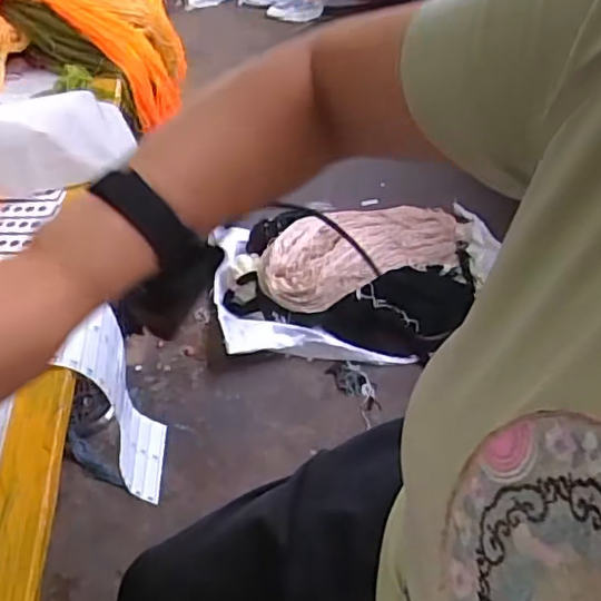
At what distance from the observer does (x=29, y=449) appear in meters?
0.48

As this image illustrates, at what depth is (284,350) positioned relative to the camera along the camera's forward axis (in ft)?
4.52

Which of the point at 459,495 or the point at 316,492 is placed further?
the point at 316,492

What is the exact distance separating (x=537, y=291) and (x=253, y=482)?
1.01 m

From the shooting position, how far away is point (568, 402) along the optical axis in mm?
237

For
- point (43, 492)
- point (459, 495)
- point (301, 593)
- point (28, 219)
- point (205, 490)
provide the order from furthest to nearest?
1. point (205, 490)
2. point (28, 219)
3. point (301, 593)
4. point (43, 492)
5. point (459, 495)

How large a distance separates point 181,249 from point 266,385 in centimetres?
96.7

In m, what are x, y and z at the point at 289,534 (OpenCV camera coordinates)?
(-0.009, 0.203, 0.554)

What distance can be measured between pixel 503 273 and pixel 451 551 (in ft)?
0.41

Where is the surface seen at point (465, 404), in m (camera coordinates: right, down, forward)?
(0.074, 0.046, 0.286)

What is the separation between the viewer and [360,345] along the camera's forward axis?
4.603 ft

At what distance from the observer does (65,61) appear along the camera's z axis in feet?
3.18

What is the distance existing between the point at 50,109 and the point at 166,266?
0.42 metres

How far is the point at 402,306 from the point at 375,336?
3.55 inches

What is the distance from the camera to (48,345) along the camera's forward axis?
0.34 meters

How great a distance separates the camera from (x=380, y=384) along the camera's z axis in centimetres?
133.6

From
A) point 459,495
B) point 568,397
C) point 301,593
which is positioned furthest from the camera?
point 301,593

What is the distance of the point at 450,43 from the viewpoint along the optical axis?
324mm

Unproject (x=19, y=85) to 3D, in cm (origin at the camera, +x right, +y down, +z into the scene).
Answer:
(-41.5, -31.8, 94.5)

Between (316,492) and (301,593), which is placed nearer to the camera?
(301,593)

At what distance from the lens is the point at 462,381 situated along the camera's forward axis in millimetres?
291

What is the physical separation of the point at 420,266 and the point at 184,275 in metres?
1.13

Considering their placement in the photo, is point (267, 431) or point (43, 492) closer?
point (43, 492)
